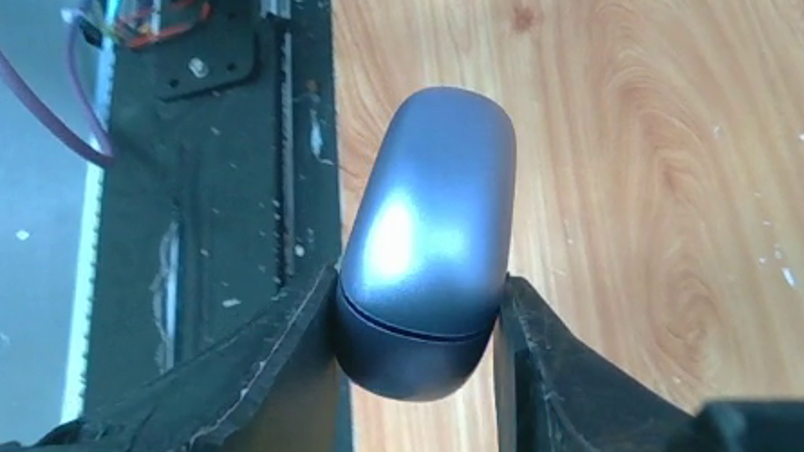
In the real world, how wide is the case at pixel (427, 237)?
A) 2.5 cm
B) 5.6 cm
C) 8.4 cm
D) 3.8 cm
A) 2.5 cm
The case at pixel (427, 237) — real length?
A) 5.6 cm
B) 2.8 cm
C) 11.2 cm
A) 5.6 cm
